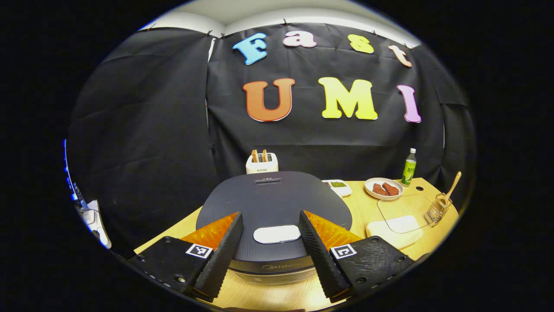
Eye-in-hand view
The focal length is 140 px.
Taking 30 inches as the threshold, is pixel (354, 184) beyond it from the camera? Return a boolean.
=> False
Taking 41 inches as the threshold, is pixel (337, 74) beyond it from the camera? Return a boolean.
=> False
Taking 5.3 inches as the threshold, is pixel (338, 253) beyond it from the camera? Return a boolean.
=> False
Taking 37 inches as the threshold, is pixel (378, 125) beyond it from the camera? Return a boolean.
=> False
